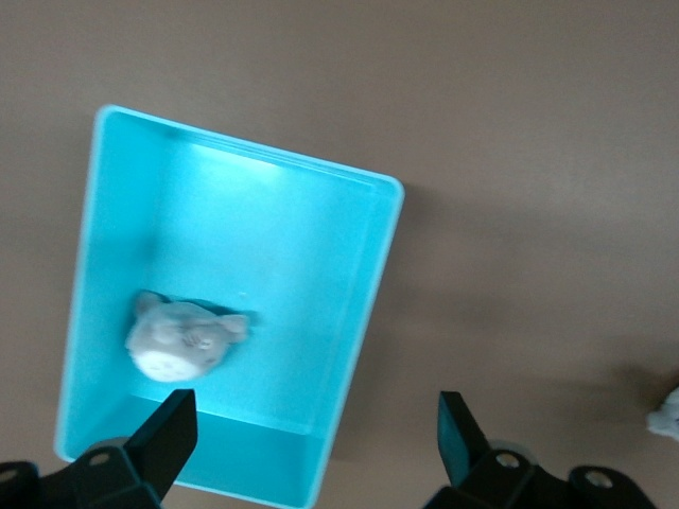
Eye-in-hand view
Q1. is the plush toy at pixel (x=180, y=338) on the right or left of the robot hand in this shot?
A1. Left

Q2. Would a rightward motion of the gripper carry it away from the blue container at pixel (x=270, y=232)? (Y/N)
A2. Y

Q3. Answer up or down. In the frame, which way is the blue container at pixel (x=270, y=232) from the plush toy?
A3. Up

